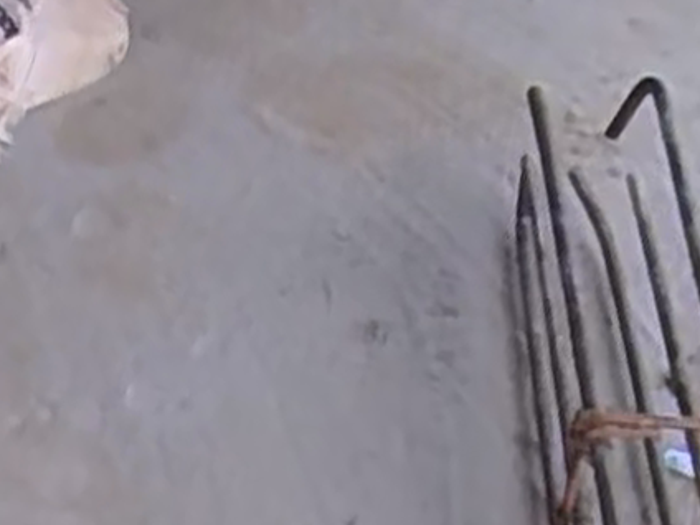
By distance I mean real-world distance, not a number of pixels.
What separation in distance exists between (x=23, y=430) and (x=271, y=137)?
31.8 centimetres

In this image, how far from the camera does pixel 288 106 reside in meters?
0.993

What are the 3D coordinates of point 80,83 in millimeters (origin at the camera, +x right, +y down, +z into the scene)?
(-208, -137, 998)

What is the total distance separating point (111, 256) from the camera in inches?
34.00

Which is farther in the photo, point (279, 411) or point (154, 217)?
point (154, 217)

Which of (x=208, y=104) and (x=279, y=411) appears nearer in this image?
(x=279, y=411)

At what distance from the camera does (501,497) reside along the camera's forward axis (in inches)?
29.27

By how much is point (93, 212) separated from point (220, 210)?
0.087 m

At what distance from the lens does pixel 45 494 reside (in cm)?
72.4

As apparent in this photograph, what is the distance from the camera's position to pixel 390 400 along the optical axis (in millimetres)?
800

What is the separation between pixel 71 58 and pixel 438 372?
0.399 metres

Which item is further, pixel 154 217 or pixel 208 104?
pixel 208 104

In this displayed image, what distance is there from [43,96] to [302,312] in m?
0.296

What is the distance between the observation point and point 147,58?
1.022 m

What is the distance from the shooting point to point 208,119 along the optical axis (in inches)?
38.55

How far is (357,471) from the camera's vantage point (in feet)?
2.460

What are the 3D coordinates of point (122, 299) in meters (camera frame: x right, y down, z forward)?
(-0.146, 0.024, 0.835)

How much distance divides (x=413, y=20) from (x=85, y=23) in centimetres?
26.4

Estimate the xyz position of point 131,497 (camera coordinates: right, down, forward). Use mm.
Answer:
(-123, 131, 729)

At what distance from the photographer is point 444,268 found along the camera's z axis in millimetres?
881

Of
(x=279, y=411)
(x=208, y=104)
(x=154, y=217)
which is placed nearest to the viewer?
(x=279, y=411)

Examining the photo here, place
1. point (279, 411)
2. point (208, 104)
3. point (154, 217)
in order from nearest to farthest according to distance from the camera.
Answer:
point (279, 411) → point (154, 217) → point (208, 104)

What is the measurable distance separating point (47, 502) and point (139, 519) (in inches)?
2.07
